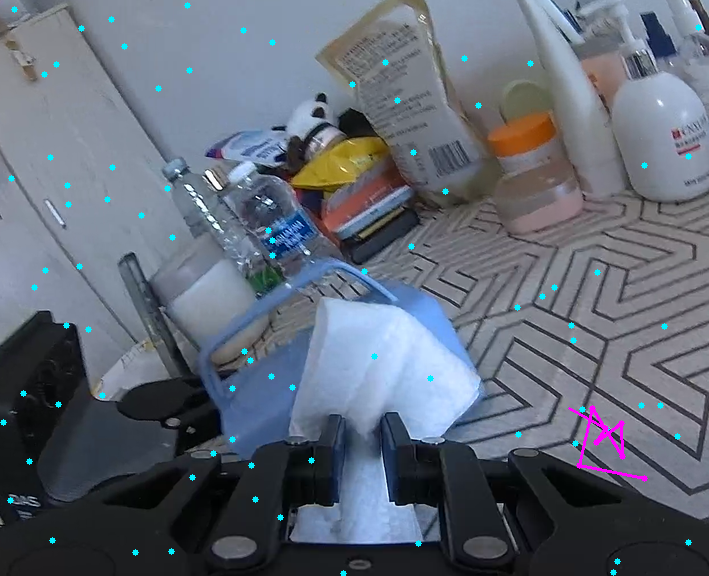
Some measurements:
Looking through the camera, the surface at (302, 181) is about 49.8 centimetres away.
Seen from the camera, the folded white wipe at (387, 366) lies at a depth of 14.1 centimetres.
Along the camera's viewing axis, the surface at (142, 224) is 103.3 centimetres out.
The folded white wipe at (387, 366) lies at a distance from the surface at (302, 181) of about 39.7 centimetres.
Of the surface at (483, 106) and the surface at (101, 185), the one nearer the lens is the surface at (483, 106).
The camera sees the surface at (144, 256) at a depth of 103.1 centimetres.
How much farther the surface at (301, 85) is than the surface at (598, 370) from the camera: 48.5 centimetres.
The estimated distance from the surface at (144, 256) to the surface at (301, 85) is 65.0 centimetres.
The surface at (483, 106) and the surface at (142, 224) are 91.5 centimetres apart.
